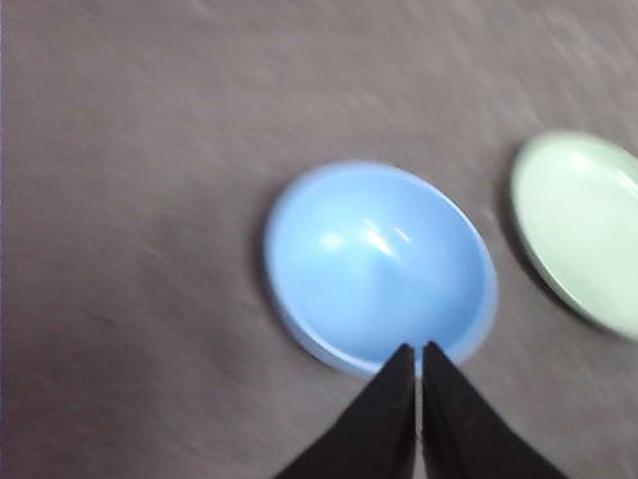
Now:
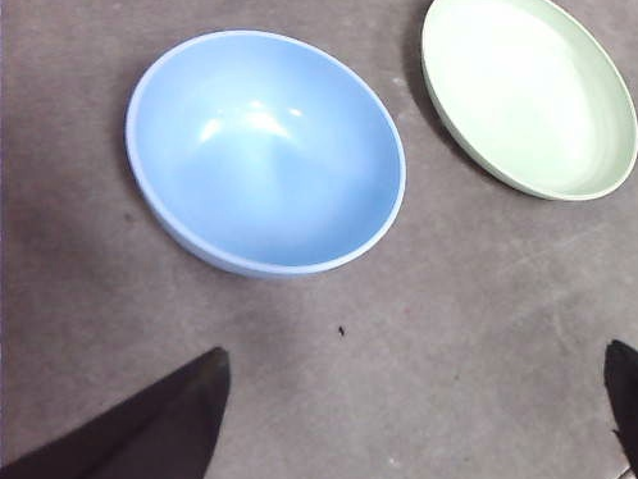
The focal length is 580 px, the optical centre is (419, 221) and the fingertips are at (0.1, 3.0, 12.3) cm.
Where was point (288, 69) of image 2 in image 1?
[402, 201]
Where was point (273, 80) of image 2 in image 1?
[388, 207]
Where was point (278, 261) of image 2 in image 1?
[370, 360]
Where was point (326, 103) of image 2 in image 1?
[430, 229]
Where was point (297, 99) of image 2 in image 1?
[406, 224]
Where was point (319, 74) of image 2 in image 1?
[428, 205]
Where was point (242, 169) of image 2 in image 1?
[353, 279]
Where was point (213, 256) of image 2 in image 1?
[320, 348]
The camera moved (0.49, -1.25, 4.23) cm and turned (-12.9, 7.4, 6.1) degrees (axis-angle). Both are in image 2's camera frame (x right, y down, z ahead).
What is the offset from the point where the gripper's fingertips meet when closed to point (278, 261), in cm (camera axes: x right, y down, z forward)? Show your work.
Same point in image 1: (370, 360)
Lens distortion: small
With the camera's turn undone = (370, 360) rotated by (12.9, -7.4, -6.1) degrees = (304, 236)
Disparity in x = 304 - 278 = 26 px
Pixels from centre = 304 - 419 = -115 px
Depth = (focal length * move right - pixels from centre * move ahead) / disparity = (580 * 0.49 - (-115) * 4.23) / 26 = (284.2 - (-486.45)) / 26 = 770.65 / 26 = 29.6 cm
Right of the camera = (x - centre x) * depth / focal length = (278 - 419) * 29.6 / 580 = -7.2 cm
Down from the camera = (y - centre y) * depth / focal length = (261 - 221) * 29.6 / 580 = 2.0 cm
From the fingertips = (right, down, depth) - fingertips = (-7.2, 2.0, 29.6) - (0.1, 3.0, 12.3) = (-7.3, -1.0, 17.3) cm
Between the fingers? no
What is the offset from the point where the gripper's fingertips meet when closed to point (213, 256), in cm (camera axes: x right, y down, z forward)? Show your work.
Same point in image 1: (320, 348)
Lens distortion: small
With the camera's turn undone = (320, 348) rotated by (12.9, -7.4, -6.1) degrees = (252, 231)
Disparity in x = 252 - 213 = 39 px
Pixels from centre = 252 - 419 = -167 px
Depth = (focal length * move right - pixels from centre * move ahead) / disparity = (580 * 0.49 - (-167) * 4.23) / 39 = (284.2 - (-706.41)) / 39 = 990.61 / 39 = 25.4 cm
Right of the camera = (x - centre x) * depth / focal length = (213 - 419) * 25.4 / 580 = -9.0 cm
Down from the camera = (y - centre y) * depth / focal length = (256 - 221) * 25.4 / 580 = 1.5 cm
From the fingertips = (right, down, depth) - fingertips = (-9.0, 1.5, 25.4) - (0.1, 3.0, 12.3) = (-9.1, -1.5, 13.1) cm
Between the fingers? no
